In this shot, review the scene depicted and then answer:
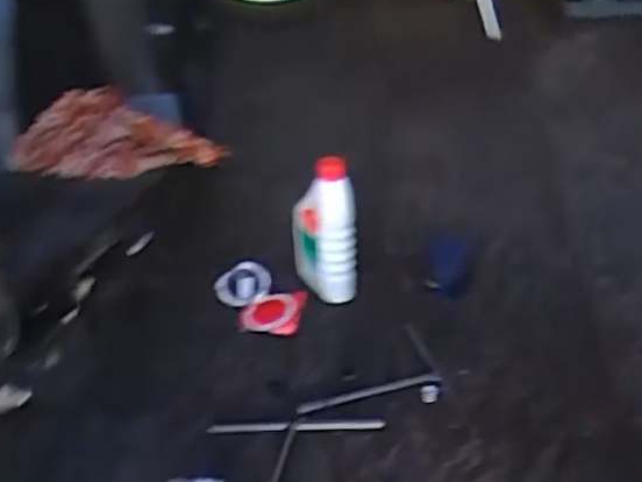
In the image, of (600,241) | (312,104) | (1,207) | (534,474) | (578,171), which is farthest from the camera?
(312,104)

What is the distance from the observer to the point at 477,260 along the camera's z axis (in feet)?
3.33

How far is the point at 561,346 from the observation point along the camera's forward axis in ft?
2.87

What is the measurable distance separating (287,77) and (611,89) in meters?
0.68

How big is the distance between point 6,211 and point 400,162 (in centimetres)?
89.7

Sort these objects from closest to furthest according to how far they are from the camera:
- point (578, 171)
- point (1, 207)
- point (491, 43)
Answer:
point (1, 207) → point (578, 171) → point (491, 43)

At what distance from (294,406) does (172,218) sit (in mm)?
414

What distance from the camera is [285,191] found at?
1.16 metres

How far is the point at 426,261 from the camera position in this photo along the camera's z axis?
39.96 inches

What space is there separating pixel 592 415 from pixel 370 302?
293mm

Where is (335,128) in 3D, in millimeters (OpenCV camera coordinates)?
(28, -225, 1482)

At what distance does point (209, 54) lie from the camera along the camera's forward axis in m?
1.17

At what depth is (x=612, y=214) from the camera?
1128 mm

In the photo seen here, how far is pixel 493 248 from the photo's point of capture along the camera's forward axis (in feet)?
3.39

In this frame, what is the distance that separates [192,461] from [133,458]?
0.07m

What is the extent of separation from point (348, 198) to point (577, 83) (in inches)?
35.64

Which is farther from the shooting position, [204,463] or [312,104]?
[312,104]

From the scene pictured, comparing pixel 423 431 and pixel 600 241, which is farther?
pixel 600 241

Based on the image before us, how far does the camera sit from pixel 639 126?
4.570 feet

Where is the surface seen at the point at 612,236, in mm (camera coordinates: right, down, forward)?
(421, -5, 1081)

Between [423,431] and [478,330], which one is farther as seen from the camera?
[478,330]

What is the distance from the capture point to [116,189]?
2.289ft

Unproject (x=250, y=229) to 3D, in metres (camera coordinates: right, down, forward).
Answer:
(-0.114, -0.018, 1.185)
